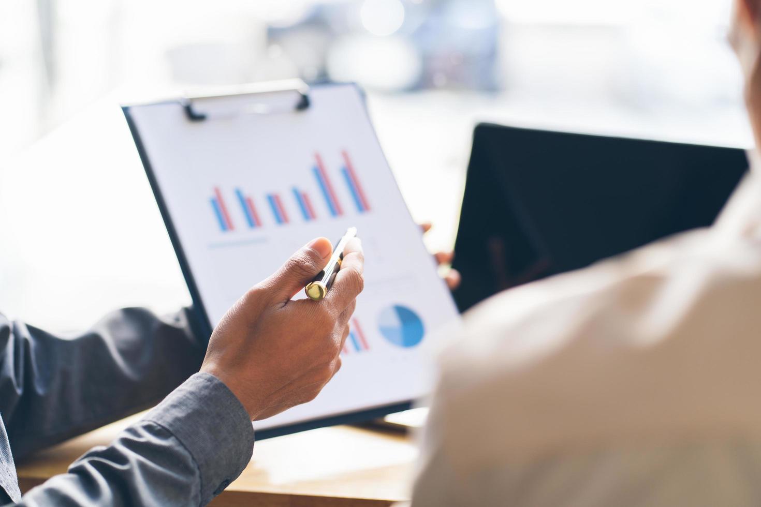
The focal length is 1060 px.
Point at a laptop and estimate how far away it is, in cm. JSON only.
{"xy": [578, 202], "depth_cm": 106.0}
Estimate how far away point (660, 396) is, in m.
0.534
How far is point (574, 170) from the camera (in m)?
1.057
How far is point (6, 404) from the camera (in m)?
0.846
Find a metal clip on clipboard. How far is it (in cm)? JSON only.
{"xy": [248, 106], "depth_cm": 98.1}
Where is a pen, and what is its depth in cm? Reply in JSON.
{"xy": [330, 270], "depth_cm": 78.7}
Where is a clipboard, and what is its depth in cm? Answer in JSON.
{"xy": [290, 202], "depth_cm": 95.8}
